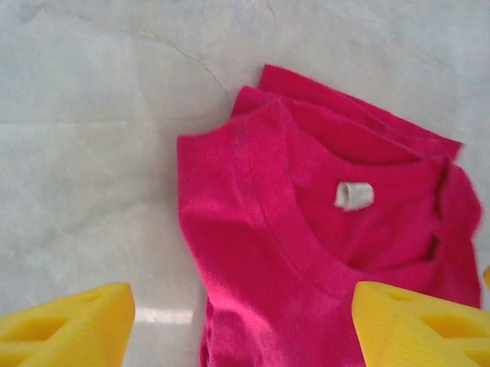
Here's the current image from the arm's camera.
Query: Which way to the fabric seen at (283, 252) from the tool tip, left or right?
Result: I'd say right.
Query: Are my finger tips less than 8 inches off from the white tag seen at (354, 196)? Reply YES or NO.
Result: YES.
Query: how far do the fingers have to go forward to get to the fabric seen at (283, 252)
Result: 0.067 metres.
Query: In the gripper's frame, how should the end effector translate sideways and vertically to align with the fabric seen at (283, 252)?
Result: Shift 0.024 metres to the right and 0.036 metres down.
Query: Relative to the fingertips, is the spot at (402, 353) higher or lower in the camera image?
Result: In the camera image, the spot at (402, 353) appears lower than the fingertips.
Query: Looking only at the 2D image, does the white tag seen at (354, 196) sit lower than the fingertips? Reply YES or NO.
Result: NO.
